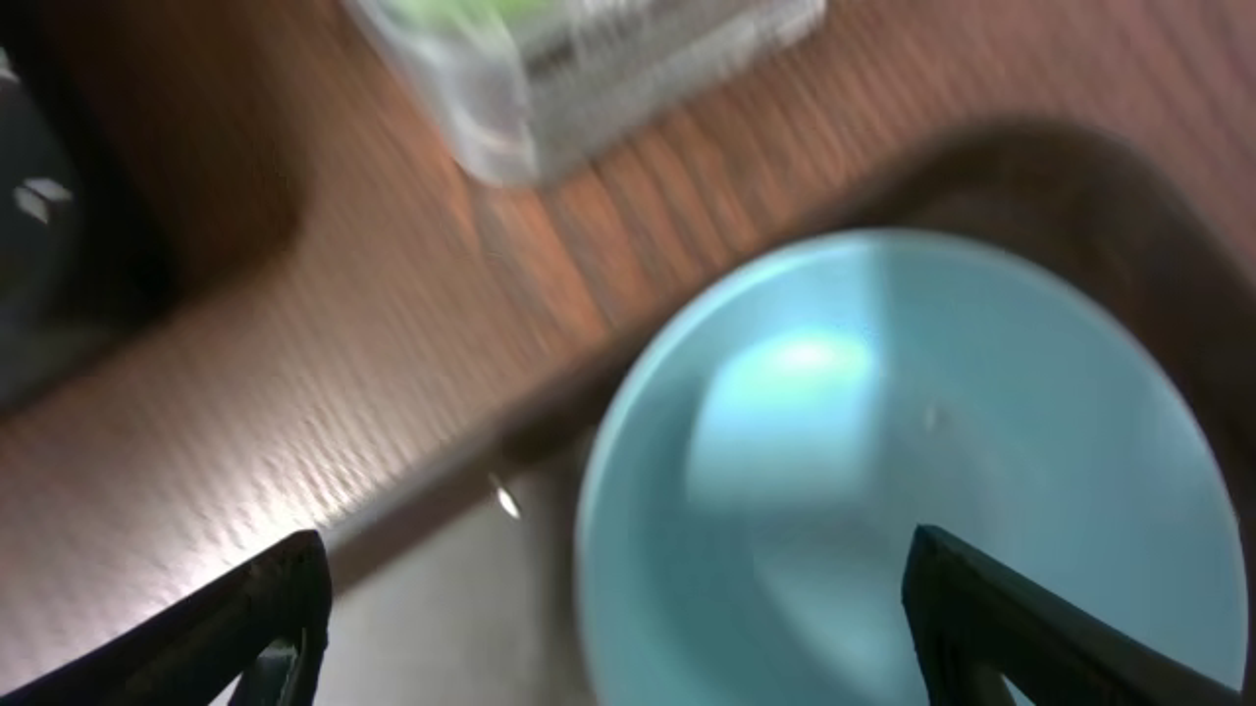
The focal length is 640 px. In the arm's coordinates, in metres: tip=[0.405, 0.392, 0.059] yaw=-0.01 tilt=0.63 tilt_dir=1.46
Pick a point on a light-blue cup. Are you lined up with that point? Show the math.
Light-blue cup: at (891, 385)
Where the gripper would land if lowered vertically: (606, 547)
Error right in the image ~ 0.073 m
Error up in the image ~ 0.040 m
Image right, in the arm's axes = (cos(yaw), sin(yaw)) = (cos(-0.01), sin(-0.01)) = (1.000, -0.010)
Image up, in the arm's axes = (-sin(yaw), cos(yaw)) = (0.010, 1.000)
Move = error right * image right + error up * image up = 0.073 * (1.000, -0.010) + 0.040 * (0.010, 1.000) = (0.073, 0.039) m
New position = tip + move = (0.405, 0.392) + (0.073, 0.039) = (0.478, 0.431) m
Length of the move = sqrt(0.073**2 + 0.039**2) = 0.083 m
Lined up (within 0.02 m)? 0.083 >= 0.02, so no
